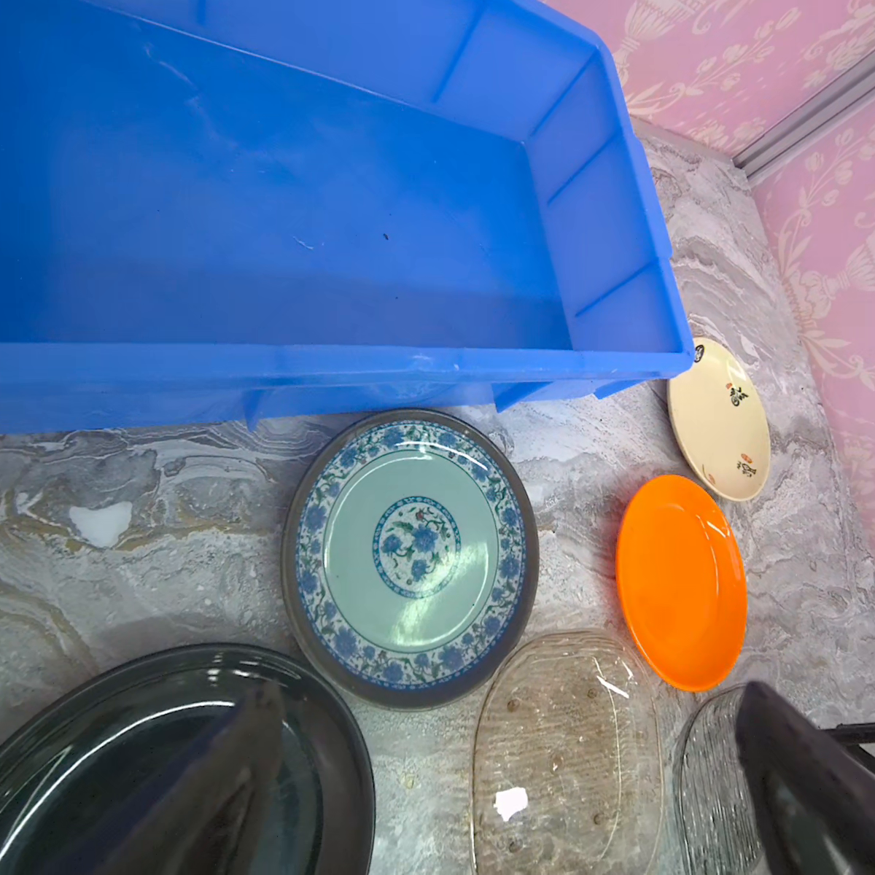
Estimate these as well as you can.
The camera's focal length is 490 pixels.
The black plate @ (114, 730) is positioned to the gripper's left.
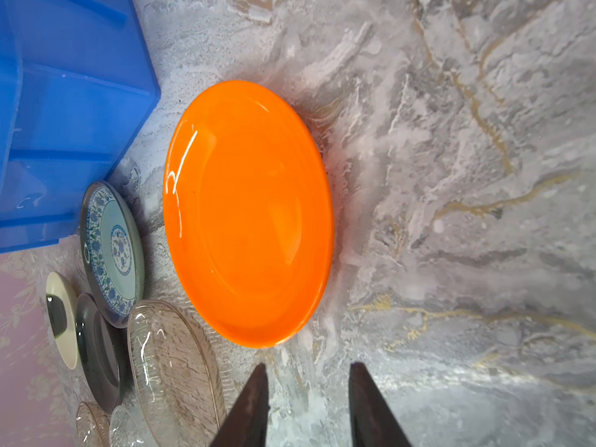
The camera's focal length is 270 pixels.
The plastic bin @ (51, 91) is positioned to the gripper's left.
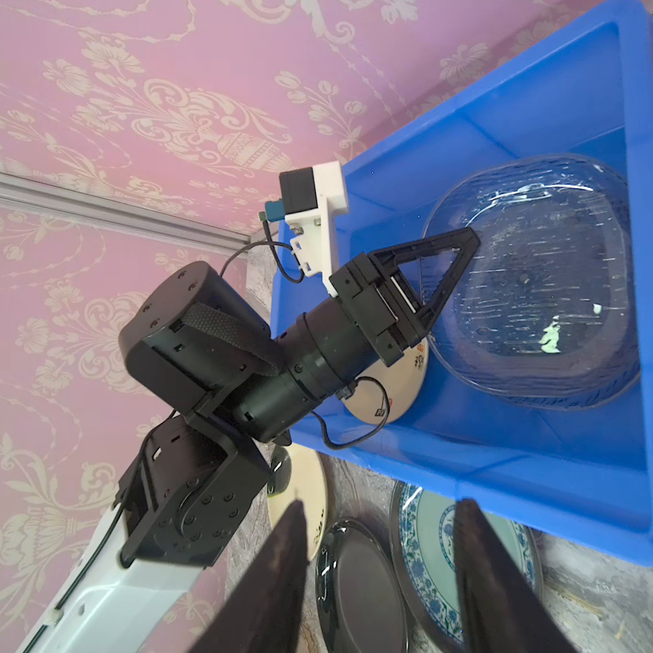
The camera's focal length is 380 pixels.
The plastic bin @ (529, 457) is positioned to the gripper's right.
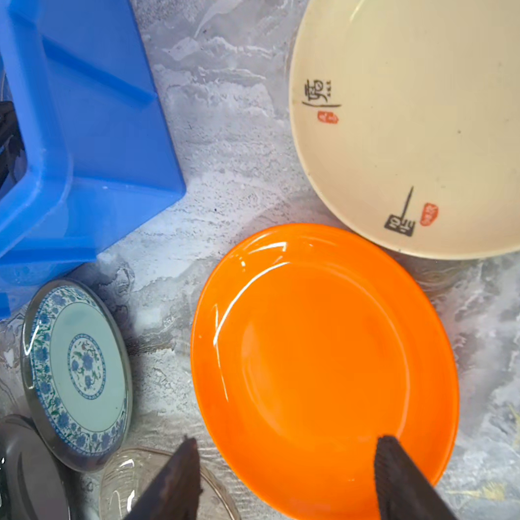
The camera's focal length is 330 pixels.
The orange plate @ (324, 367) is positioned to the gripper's right.
